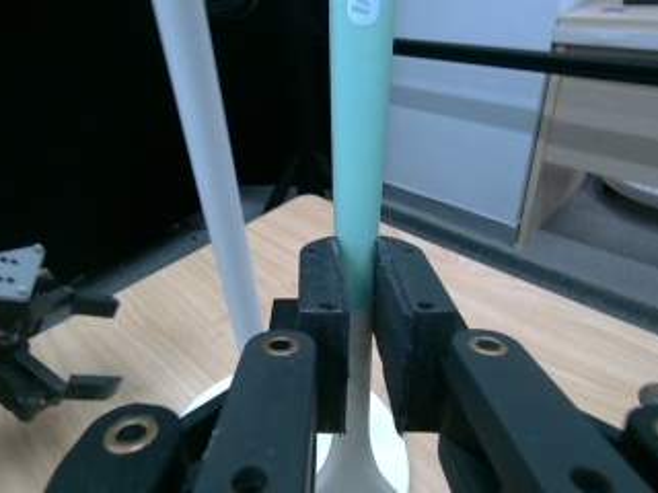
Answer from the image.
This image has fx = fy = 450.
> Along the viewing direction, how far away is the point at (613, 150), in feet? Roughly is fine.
4
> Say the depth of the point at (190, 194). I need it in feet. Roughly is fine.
6
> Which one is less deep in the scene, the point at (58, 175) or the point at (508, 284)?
point at (508, 284)
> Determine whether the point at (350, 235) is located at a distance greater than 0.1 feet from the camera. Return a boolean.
true
